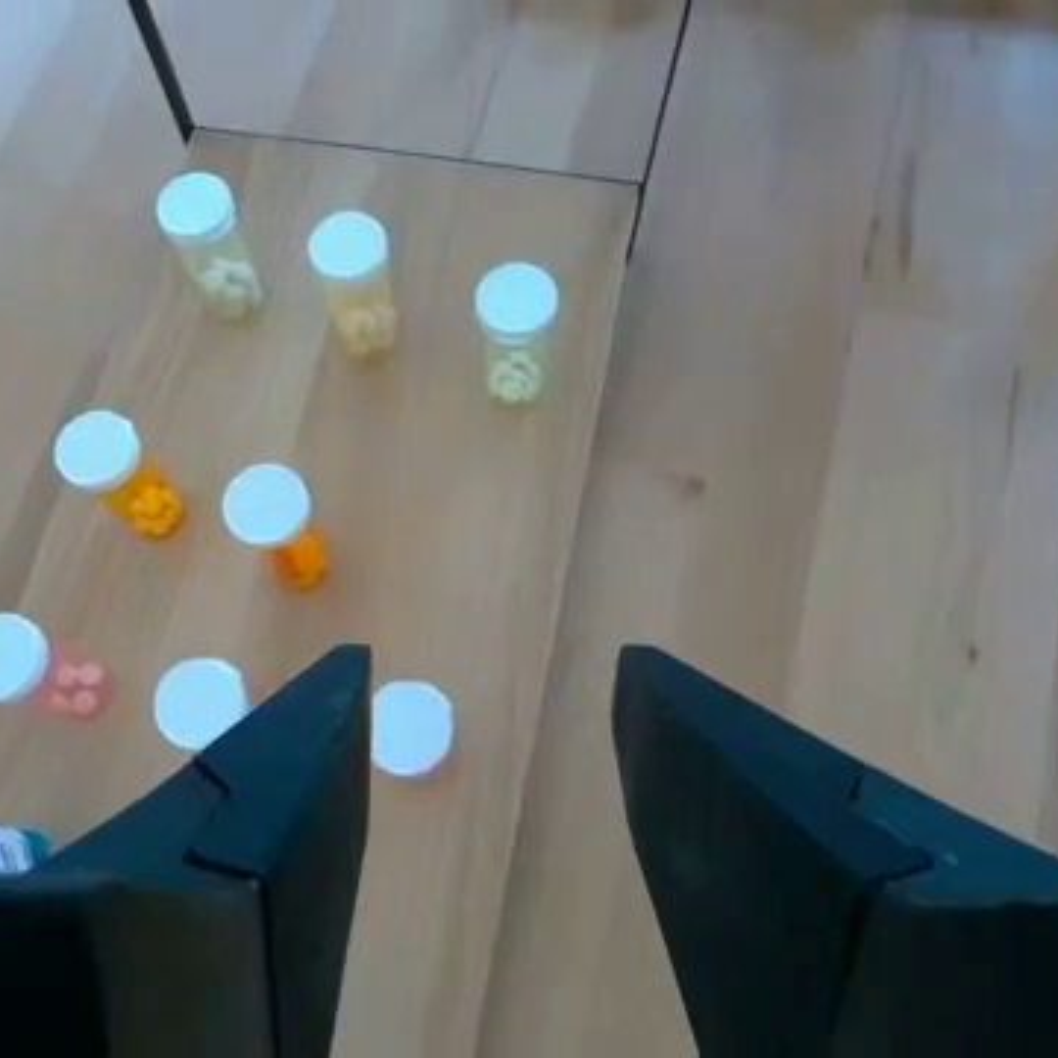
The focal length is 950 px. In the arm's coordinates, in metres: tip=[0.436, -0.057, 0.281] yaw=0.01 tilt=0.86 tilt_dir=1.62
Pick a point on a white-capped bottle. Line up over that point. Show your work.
White-capped bottle: at (409, 730)
Going straight down, the gripper lands at: (468, 939)
Error right in the image ≈ -0.017 m
Error up in the image ≈ 0.047 m
Image right, in the arm's axes = (cos(yaw), sin(yaw)) = (cos(0.01), sin(0.01)) = (1.000, 0.010)
Image up, in the arm's axes = (-sin(yaw), cos(yaw)) = (-0.010, 1.000)
Move = error right * image right + error up * image up = -0.017 * (1.000, 0.010) + 0.047 * (-0.010, 1.000) = (-0.017, 0.047) m
Goal = tip + move = (0.436, -0.057) + (-0.017, 0.047) = (0.419, -0.010) m
Length of the move = sqrt((-0.017)^2 + 0.047^2) = 0.050 m
Lined up already (within 0.02 m)? 0.050 >= 0.02, so no
